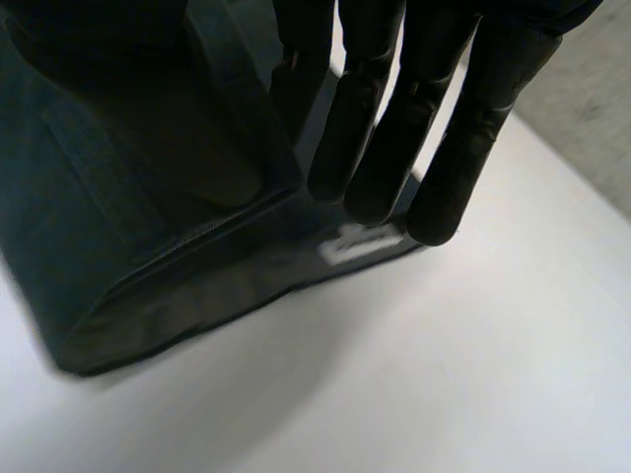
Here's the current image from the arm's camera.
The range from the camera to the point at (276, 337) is 20.6 cm.
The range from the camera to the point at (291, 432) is 18.1 cm.
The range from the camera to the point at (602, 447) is 26.0 cm.
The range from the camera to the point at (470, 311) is 28.1 cm.
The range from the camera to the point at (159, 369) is 17.4 cm.
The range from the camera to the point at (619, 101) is 55.2 cm.
